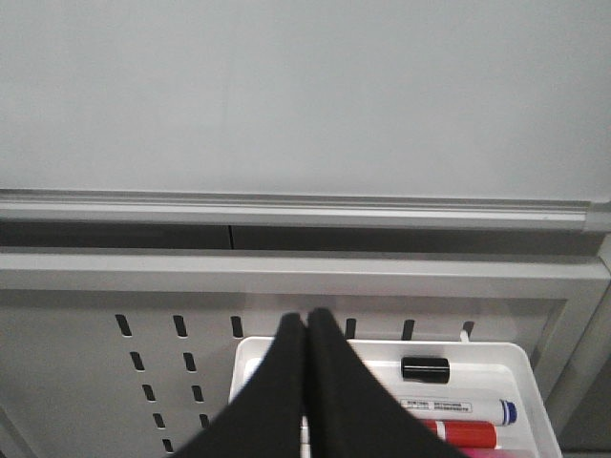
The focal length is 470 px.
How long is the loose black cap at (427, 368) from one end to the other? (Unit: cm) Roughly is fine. 3 cm
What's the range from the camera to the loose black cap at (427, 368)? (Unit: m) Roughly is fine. 0.32 m
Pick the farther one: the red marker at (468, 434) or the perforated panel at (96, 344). the perforated panel
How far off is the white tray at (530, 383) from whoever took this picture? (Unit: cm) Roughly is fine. 31 cm
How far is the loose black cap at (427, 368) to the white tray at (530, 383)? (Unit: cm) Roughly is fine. 7 cm
